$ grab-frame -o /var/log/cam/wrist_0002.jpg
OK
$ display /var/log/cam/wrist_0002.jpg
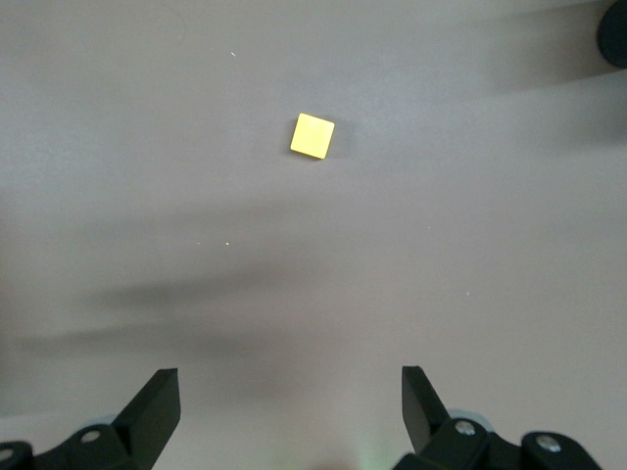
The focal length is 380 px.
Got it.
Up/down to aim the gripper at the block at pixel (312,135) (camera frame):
up
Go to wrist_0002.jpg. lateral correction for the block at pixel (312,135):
0.4 inches to the right
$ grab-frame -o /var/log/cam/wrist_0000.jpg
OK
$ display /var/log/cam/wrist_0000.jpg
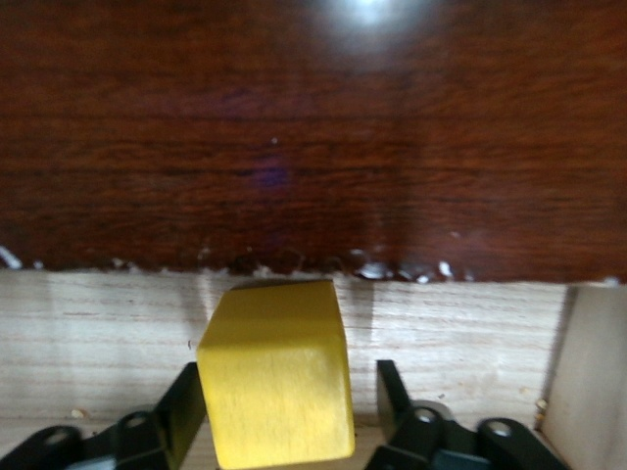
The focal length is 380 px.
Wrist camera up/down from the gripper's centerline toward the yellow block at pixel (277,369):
up
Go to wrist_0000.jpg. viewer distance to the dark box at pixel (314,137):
2.6 inches
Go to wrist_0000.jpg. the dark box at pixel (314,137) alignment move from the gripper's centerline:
0.4 inches to the right, then 3.5 inches up
